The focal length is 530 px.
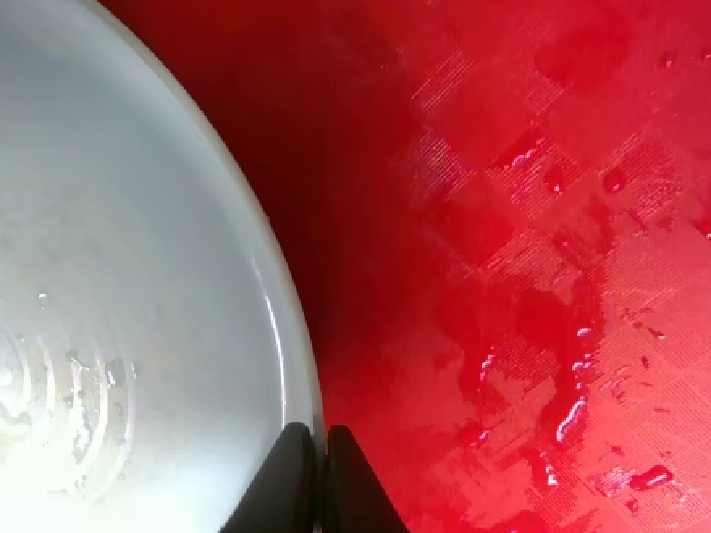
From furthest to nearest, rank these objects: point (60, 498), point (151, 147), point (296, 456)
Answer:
1. point (60, 498)
2. point (151, 147)
3. point (296, 456)

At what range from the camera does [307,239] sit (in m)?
0.10

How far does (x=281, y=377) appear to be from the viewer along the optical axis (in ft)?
0.36

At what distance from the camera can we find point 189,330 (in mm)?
108

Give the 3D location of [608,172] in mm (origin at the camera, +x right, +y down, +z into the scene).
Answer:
(42, -16, 91)

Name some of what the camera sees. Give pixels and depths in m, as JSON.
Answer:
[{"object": "red tray floor", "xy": [579, 246], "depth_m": 0.095}]

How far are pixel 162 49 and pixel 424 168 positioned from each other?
0.185 ft

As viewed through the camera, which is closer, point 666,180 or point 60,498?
point 666,180

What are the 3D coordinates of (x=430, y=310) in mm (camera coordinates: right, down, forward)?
(14, 9, 103)

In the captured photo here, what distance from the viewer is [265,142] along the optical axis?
10.1 centimetres

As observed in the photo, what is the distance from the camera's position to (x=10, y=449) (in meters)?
0.12

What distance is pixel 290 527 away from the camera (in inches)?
2.40

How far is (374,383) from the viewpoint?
0.358ft

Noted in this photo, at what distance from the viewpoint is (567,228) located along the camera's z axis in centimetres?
9.5

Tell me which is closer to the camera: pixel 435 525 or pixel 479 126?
pixel 479 126

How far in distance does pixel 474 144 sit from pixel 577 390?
5.0 centimetres

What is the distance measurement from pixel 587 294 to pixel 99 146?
0.320 feet

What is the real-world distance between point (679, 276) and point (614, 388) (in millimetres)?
23
